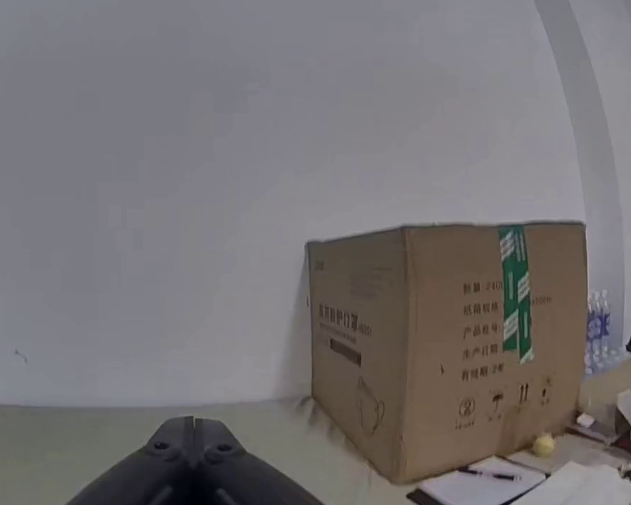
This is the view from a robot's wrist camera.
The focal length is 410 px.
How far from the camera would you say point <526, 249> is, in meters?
About 0.828 m from the camera.
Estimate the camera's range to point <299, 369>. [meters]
1.316 m, roughly.
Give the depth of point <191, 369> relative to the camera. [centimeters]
Estimated at 120.0 cm.
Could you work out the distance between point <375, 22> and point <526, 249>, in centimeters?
I'd say 111.4 cm.
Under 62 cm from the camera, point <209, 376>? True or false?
False.
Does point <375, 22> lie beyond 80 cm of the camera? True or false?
True.
